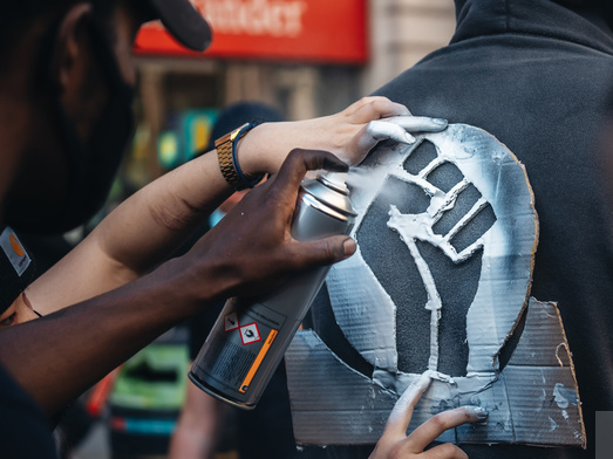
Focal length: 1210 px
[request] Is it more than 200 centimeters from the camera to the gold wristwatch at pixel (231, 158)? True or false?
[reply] false
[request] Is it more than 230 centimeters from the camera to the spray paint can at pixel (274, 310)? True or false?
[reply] false
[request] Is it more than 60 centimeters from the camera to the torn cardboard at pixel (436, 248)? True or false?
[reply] true
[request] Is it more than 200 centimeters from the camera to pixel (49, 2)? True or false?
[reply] false
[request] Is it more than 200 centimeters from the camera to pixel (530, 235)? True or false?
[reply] false
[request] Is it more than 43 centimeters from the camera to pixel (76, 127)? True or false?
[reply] true
